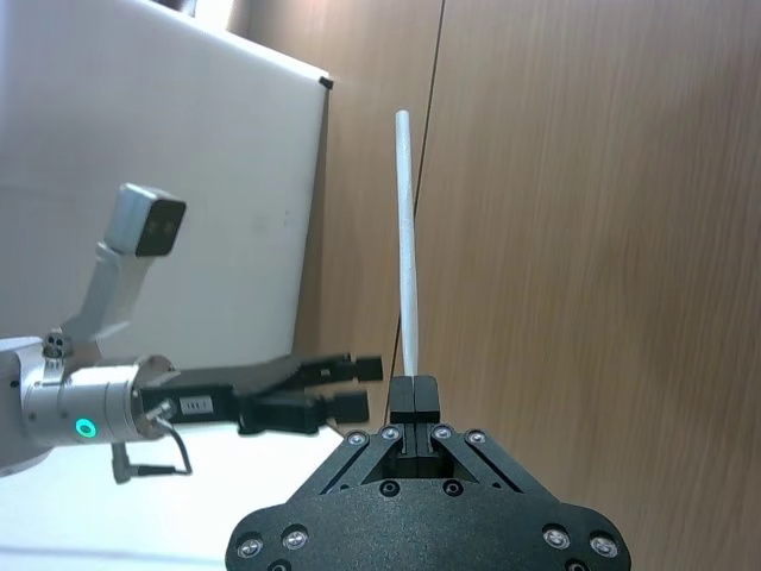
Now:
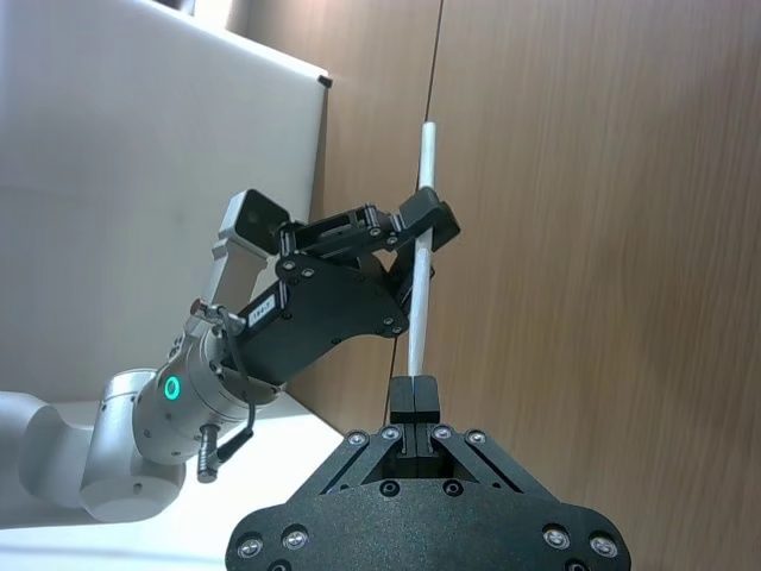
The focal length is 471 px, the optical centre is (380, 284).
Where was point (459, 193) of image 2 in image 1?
[460, 195]
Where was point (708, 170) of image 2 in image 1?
[709, 173]
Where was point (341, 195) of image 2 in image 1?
[342, 201]
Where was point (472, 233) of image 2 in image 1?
[473, 234]
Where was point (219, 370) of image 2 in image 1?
moved
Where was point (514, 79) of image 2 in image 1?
[515, 81]
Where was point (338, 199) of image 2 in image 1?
[338, 205]
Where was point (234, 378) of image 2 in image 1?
moved
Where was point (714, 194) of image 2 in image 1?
[715, 197]
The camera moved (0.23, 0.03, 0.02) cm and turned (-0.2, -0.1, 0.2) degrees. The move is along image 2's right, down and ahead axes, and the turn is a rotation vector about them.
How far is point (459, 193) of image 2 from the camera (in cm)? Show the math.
Match in image 1: (460, 195)
Lens distortion: small
Corrected for the turn = (460, 195) rotated by (0.2, 0.1, -0.2) degrees = (461, 193)
Parallax in x = 461 - 459 = 2 px, too small to triangulate
Depth by eye ≈ 65.4 cm
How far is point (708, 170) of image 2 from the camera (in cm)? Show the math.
Match in image 1: (709, 173)
Lens distortion: small
Corrected for the turn = (709, 173) rotated by (0.2, 0.1, -0.2) degrees = (710, 170)
Parallax in x = 710 - 708 = 2 px, too small to triangulate
Depth by eye ≈ 39.6 cm
